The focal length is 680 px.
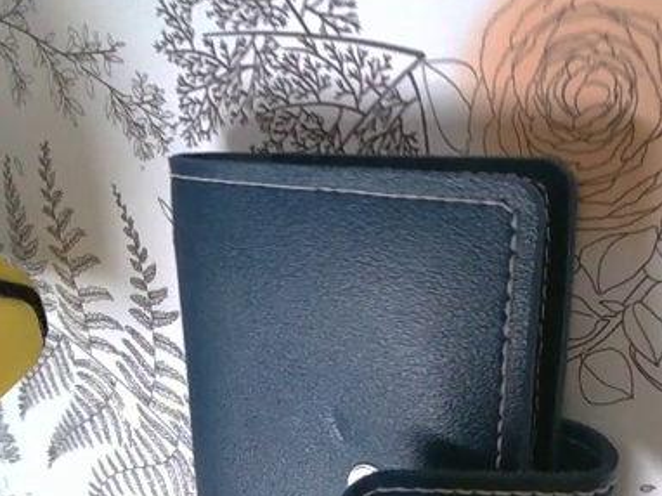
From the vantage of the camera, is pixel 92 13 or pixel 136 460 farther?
pixel 136 460

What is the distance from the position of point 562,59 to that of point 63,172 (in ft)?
0.422

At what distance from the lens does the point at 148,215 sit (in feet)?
0.525

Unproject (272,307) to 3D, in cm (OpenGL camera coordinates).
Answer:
(-1.0, -1.1, -11.8)

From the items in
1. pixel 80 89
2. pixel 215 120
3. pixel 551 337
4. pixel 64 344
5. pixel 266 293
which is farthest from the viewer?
pixel 64 344

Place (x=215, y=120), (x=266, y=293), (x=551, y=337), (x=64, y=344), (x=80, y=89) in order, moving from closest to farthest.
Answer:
1. (x=551, y=337)
2. (x=266, y=293)
3. (x=215, y=120)
4. (x=80, y=89)
5. (x=64, y=344)

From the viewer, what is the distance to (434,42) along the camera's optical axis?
0.362ft

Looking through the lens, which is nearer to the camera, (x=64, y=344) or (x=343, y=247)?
(x=343, y=247)

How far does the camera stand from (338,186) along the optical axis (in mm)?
105

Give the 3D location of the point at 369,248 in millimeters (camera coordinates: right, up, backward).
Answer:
(6, 0, -104)

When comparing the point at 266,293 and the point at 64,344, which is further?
the point at 64,344

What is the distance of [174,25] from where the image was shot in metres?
0.144

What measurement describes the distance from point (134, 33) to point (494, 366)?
10.7 cm

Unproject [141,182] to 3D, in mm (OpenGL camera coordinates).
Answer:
(-43, 15, -160)

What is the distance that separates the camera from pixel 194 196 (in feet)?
0.408

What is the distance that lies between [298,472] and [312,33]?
79mm

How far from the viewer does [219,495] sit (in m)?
0.137

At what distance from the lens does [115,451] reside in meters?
0.188

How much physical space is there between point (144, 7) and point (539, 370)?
111mm

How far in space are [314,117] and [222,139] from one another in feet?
0.079

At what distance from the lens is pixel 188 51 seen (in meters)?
0.143

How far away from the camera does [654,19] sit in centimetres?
9.0

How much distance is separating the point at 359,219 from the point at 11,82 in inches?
4.92
